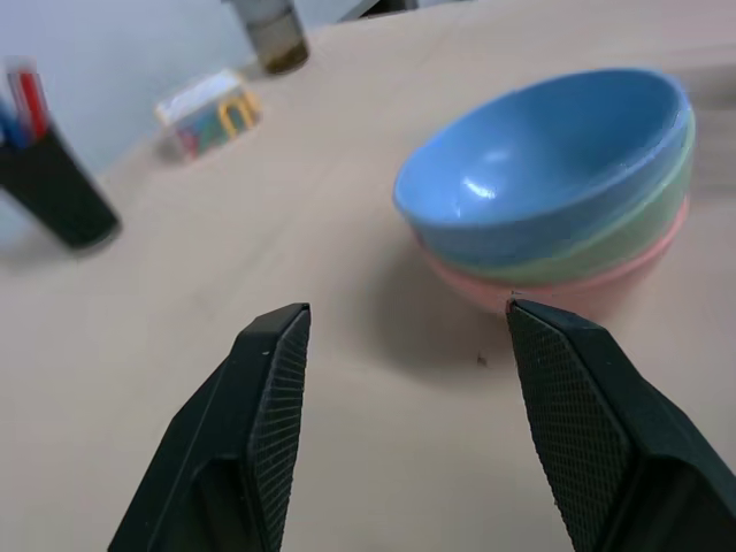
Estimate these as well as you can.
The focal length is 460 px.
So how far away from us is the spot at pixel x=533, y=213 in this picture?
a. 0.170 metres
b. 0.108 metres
a
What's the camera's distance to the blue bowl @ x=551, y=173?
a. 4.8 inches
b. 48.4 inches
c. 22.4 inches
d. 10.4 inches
d
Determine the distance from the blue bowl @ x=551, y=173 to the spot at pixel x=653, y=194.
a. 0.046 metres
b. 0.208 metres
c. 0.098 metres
c
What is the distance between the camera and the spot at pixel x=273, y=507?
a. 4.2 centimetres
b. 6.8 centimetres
b
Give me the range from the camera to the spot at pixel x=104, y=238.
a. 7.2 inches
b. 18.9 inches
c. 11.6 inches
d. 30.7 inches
b
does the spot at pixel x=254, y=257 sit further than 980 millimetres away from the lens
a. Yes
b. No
b
